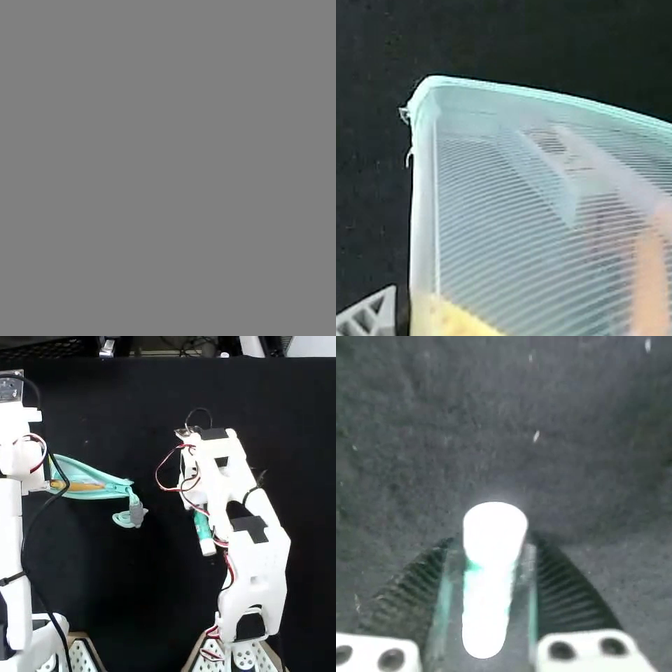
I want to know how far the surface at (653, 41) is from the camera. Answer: 20.5 cm.
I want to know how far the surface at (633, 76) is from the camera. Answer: 20.9 cm.
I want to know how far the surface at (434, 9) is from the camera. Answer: 19.9 cm.
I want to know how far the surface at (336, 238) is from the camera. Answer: 20.5 cm.
